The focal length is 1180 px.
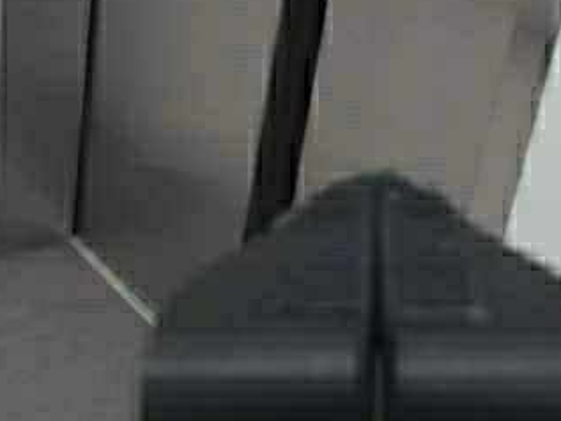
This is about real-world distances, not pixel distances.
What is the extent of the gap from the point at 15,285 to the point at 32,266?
6.5 centimetres

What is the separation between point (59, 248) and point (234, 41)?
674 mm

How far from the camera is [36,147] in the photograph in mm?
2120

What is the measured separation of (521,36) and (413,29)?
0.478 metres

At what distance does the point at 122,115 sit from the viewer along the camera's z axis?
2.043 m

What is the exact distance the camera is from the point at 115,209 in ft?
6.965

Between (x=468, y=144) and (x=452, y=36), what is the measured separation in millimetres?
130

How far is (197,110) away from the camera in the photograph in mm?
1859

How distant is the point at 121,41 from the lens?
199.7 cm

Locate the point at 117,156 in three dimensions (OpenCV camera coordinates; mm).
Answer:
(-280, -94, 2081)

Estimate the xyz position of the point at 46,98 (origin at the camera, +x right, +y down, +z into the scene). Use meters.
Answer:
(-0.400, -0.194, 2.077)

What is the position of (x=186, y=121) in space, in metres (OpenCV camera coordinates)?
(-0.148, -0.141, 1.888)

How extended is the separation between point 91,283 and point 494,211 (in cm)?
124.0

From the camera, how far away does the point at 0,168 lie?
210.0cm

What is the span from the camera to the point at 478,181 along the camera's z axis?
3.447 feet

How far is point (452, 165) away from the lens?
1.434m

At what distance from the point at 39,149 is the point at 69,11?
0.259 meters

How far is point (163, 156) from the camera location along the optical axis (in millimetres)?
1965
